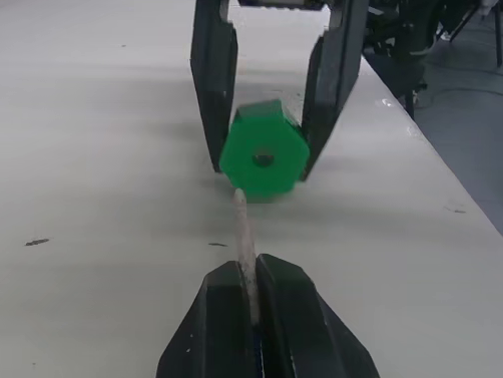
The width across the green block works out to 2.8 centimeters.
